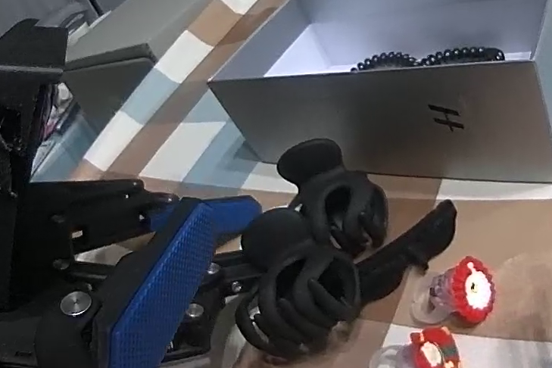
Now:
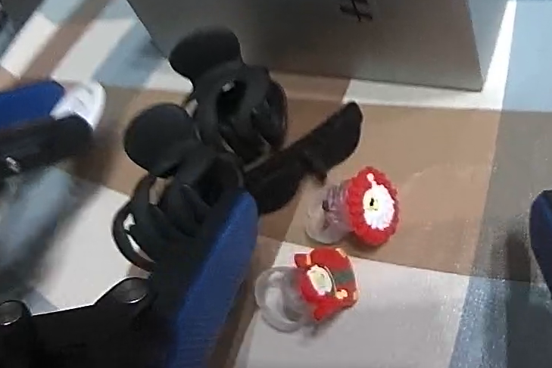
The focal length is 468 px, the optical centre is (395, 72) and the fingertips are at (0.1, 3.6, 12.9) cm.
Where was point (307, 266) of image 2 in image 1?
[421, 342]
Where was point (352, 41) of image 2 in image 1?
[443, 146]
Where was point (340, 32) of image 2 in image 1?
[432, 138]
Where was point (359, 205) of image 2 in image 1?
[462, 289]
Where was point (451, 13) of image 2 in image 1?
[532, 118]
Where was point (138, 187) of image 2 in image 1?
[260, 282]
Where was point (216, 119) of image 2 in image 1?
[326, 220]
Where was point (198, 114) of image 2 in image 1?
[306, 215]
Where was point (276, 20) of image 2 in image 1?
[371, 129]
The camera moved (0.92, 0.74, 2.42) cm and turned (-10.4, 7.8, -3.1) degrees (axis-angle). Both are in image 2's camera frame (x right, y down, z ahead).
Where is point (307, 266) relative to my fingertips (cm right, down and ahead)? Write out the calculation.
Same point in image 1: (421, 342)
Lens distortion: too large to triangulate
Depth ≈ 11.6 cm
Right of the camera ≈ -2.4 cm
Down from the camera ≈ 5.2 cm
From the fingertips = (right, down, depth) − fingertips = (-2.4, 5.2, 11.6) − (0.1, 3.6, 12.9) = (-2.5, 1.6, -1.3) cm
Would the fingertips close on that exact spot? maybe
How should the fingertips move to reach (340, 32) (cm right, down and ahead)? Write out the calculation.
Same point in image 1: (432, 138)
Lens distortion: small
Corrected for the turn = (432, 138) rotated by (10.4, -7.8, 3.1) degrees = (367, 53)
Disparity in x = 367 − 340 = 27 px
Pixels from centre = 367 − 395 = -28 px
Depth = (focal length × move right − pixels from centre × move ahead) ÷ disparity = (468 × 0.92 − (-28) × 2.42) ÷ 27 = (430.56 − (-67.76)) ÷ 27 = 498.32 ÷ 27 = 18.5 cm
Right of the camera = (x − centre x) × depth ÷ focal length = (340 − 395) × 18.5 ÷ 468 = -2.2 cm
Down from the camera = (y − centre y) × depth ÷ focal length = (32 − 72) × 18.5 ÷ 468 = -1.6 cm
From the fingertips = (right, down, depth) − fingertips = (-2.2, -1.6, 18.5) − (0.1, 3.6, 12.9) = (-2.3, -5.2, 5.6) cm
Would the fingertips close on that exact spot? no
